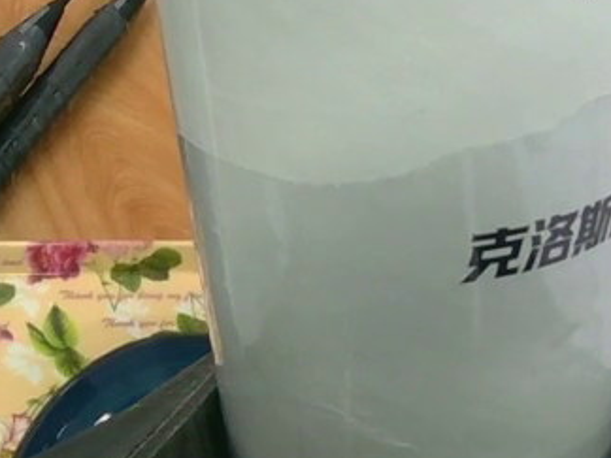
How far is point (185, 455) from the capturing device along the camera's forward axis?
4.33 inches

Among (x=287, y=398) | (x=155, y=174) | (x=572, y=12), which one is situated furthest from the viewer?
(x=155, y=174)

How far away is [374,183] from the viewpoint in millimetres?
82

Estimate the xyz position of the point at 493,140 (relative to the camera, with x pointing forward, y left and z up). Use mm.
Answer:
(80, -19, 9)

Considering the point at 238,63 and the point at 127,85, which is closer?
the point at 238,63

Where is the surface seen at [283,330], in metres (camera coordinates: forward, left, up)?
(0.095, 0.002, -0.012)

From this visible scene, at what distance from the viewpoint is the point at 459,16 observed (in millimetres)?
75

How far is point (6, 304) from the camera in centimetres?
42.3

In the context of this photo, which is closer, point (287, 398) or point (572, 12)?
point (572, 12)

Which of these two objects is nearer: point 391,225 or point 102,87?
point 391,225

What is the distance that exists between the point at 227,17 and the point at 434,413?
4.9 centimetres

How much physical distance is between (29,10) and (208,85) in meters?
0.495

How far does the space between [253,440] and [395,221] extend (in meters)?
0.043

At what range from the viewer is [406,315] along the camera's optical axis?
0.088 metres

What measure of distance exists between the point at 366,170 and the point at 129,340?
36.0 centimetres

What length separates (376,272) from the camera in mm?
86

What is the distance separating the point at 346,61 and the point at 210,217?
2.9 centimetres

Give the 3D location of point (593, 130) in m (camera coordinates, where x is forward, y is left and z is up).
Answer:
(0.083, -0.031, 0.011)

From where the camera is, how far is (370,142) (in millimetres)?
80

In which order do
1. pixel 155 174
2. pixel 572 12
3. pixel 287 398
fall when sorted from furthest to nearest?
pixel 155 174 → pixel 287 398 → pixel 572 12

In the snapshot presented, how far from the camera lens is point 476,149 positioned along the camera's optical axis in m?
0.080

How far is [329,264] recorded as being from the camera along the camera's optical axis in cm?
8.8

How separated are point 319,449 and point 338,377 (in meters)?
0.012
